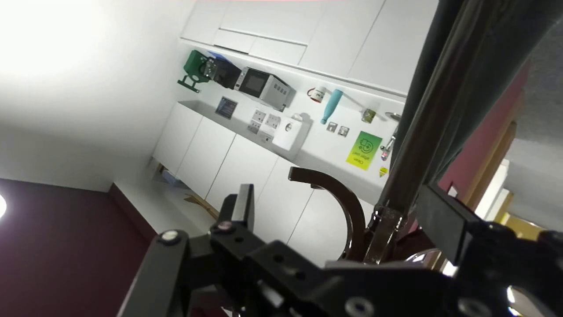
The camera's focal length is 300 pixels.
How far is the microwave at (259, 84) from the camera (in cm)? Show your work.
Physical size ≈ 54.0 cm
Edges: (239, 75), (289, 99)
Size in pixels = √((289 - 239)² + (99 - 75)²) = 55 px
Depth = focal length · physical size / size in pixels = 300 · 54.0 / 55 = 294.5 cm
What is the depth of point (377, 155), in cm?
238.2
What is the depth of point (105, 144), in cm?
325.0
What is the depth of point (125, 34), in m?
2.996
